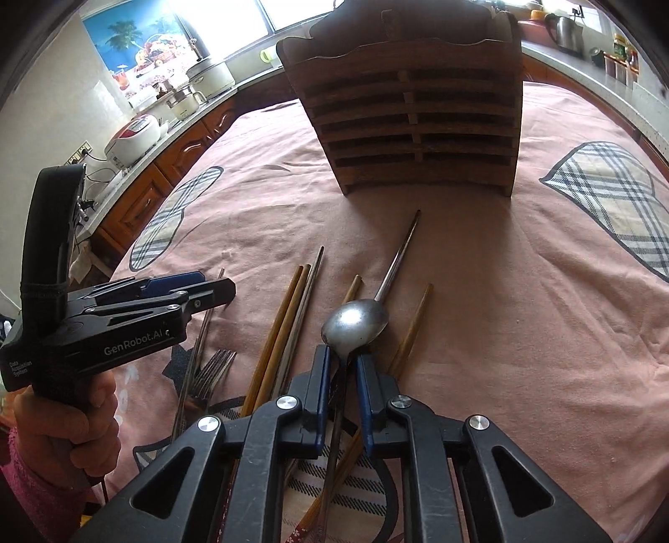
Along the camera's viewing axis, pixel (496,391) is 9.5 cm out.
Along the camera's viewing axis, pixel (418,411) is 7.4 cm out.
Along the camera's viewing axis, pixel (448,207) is 16.3 cm out.
